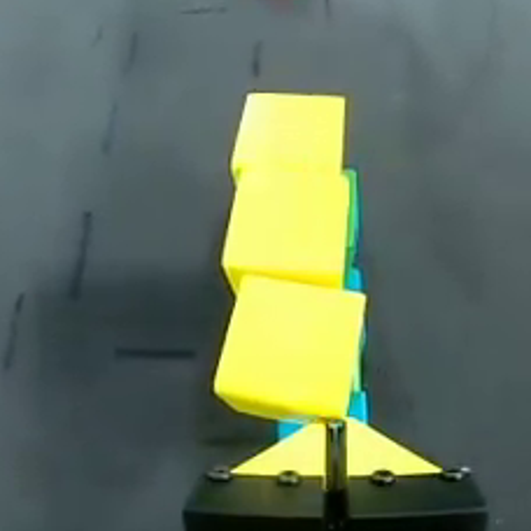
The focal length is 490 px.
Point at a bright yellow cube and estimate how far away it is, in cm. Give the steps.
Location: (289, 217)
Edges: (228, 227), (344, 235)
Span in pixels = √((344 - 228)² + (235 - 227)²) = 116 px
Physical span ≈ 3.0 cm
Distance from the camera = focal length · physical span / span in pixels = 490 · 3.0 / 116 = 12.7 cm
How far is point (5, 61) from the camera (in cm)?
28.9
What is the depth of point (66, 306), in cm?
20.5
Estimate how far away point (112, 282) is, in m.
0.212
